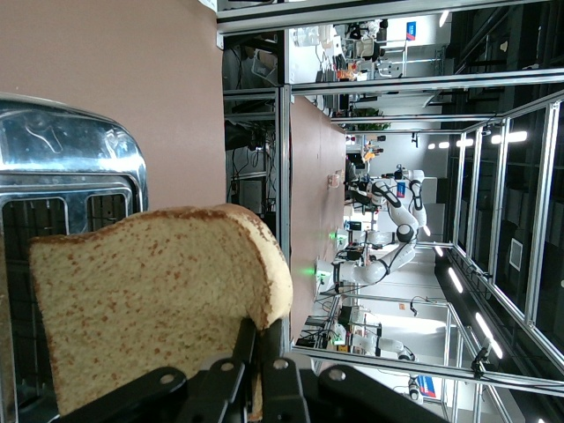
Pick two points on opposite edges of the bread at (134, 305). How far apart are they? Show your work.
True span ≈ 12.3 cm
Edges: (45, 327), (288, 269)
Span in the image = √((288 - 45)² + (327 - 269)²) = 250 px
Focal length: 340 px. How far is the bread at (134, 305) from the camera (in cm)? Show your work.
Distance from the camera = focal length · true span / span in the image = 340 · 12.3 / 250 = 16.7 cm
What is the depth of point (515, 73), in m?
1.152
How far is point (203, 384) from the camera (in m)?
0.105
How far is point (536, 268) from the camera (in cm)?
160.0
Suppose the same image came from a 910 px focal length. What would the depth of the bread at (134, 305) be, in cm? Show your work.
Distance from the camera = focal length · true span / span in the image = 910 · 12.3 / 250 = 44.8 cm
